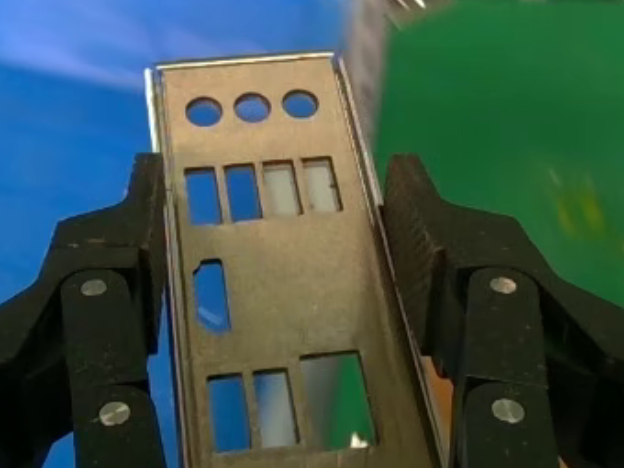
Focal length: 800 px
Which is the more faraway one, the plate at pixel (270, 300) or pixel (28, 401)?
the plate at pixel (270, 300)
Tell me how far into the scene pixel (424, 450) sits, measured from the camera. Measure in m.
0.145 m
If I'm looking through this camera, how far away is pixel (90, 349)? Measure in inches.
4.1 in
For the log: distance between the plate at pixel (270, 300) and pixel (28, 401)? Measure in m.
0.057 m
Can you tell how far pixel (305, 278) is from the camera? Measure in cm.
16.0 cm
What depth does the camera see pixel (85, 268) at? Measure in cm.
12.2 cm
